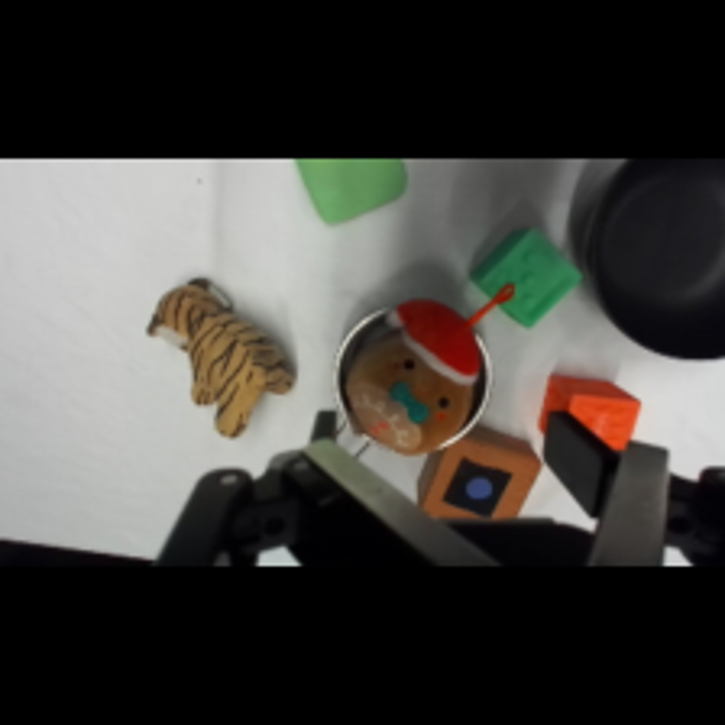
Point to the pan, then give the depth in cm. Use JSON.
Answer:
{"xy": [347, 360], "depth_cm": 33.7}

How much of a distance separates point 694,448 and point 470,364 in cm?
26.1

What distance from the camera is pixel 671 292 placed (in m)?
0.339

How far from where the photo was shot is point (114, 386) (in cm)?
40.9

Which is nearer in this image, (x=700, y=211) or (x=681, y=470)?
(x=700, y=211)

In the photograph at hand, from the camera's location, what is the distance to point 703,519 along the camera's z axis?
98 mm

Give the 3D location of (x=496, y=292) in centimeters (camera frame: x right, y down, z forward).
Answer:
(9.7, -5.5, 28.5)

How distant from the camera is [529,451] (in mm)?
364

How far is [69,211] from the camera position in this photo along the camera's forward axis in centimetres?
36.3

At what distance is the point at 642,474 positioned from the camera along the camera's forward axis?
0.094 metres

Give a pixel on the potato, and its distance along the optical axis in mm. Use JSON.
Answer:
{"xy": [415, 383], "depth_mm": 294}

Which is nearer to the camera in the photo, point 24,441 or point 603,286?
point 603,286

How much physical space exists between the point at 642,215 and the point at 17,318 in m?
0.591

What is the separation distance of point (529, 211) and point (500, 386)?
15.7 cm

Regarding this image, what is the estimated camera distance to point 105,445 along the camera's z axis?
0.430m

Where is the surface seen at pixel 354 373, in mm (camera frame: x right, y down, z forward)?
(-8, 5, 315)

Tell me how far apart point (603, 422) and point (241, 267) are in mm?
345

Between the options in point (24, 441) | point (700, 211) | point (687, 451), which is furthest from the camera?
point (24, 441)

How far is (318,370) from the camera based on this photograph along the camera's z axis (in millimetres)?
386
